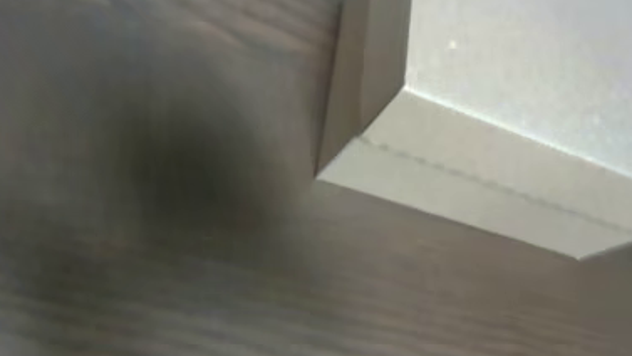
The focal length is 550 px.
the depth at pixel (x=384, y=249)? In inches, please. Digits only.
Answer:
12.0
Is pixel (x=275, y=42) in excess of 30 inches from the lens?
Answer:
No
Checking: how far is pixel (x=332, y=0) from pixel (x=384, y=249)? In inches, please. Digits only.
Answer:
6.5
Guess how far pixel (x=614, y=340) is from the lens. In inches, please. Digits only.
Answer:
13.6
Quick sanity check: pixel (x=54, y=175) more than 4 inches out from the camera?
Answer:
Yes
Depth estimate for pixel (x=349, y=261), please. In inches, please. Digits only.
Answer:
11.6
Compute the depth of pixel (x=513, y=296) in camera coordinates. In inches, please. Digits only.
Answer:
12.9
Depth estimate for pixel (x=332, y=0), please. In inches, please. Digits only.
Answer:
14.2
